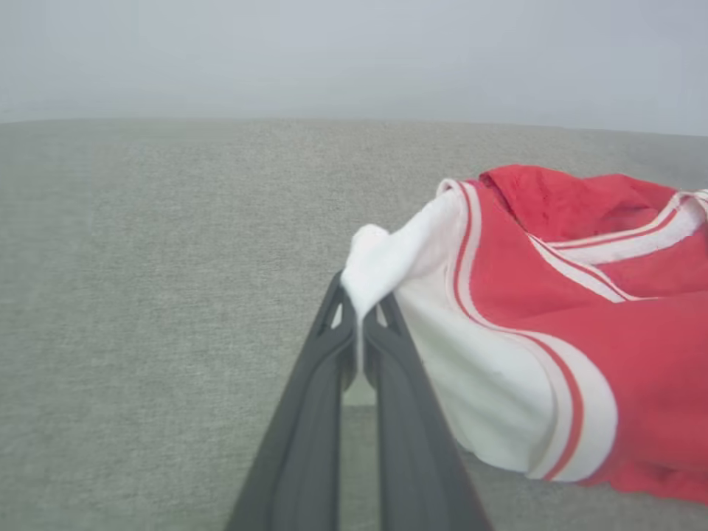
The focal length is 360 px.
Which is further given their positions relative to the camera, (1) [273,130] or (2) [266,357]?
(1) [273,130]

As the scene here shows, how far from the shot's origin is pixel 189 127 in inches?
12.51

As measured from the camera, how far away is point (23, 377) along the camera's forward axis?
6.72 inches

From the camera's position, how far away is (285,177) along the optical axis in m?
0.273

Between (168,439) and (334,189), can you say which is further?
(334,189)

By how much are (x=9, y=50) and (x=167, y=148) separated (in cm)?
32.4

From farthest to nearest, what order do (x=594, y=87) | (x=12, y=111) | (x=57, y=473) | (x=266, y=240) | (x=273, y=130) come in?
(x=594, y=87)
(x=12, y=111)
(x=273, y=130)
(x=266, y=240)
(x=57, y=473)

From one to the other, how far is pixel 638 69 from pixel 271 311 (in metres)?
0.661

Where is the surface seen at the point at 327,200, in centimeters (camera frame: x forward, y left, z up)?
(25.8, 1.9, 4.6)

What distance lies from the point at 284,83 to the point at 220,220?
0.321 metres

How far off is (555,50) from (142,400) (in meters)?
0.610

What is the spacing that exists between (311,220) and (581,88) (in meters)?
0.533

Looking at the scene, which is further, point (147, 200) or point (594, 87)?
point (594, 87)

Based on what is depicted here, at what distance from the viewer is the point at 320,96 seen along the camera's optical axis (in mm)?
497

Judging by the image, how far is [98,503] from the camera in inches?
5.68

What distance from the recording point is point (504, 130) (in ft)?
1.178

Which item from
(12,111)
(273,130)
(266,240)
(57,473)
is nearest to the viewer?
(57,473)

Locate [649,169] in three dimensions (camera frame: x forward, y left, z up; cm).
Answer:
(32.7, -28.7, 9.3)

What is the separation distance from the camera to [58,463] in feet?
0.496

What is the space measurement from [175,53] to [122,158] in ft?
0.779

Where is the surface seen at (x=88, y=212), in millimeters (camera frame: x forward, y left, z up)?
(238, 172, 34)

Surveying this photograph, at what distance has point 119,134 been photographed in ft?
0.999

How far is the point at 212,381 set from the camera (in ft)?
0.573
